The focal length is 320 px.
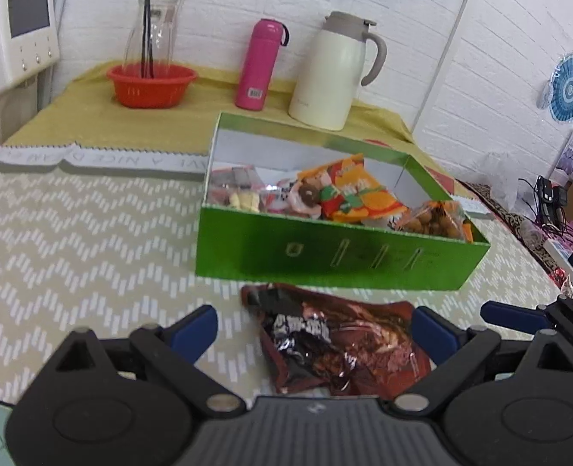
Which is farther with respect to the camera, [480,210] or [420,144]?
[420,144]

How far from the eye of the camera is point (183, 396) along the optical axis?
6.3 centimetres

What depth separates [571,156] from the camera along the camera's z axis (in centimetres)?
102.6

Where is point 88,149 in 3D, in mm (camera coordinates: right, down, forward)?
(-270, -110, 362)

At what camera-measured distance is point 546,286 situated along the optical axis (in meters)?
0.39

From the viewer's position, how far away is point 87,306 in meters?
0.20

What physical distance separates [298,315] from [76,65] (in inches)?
29.09

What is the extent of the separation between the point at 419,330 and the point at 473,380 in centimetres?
5.6

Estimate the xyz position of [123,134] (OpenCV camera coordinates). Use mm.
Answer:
(-246, -144, 419)

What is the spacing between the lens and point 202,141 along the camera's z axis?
0.46m

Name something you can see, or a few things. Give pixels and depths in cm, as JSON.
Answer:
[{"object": "mustard-yellow cloth", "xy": [90, 117], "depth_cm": 43.9}, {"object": "green box", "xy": [331, 253], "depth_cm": 25.3}]

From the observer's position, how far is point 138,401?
0.06 metres

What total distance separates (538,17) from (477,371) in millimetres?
1193

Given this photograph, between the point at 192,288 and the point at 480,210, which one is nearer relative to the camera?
the point at 192,288

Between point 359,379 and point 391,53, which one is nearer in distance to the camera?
point 359,379

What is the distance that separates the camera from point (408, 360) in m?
0.22

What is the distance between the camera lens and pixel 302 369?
0.634 ft

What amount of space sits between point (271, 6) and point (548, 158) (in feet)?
4.12
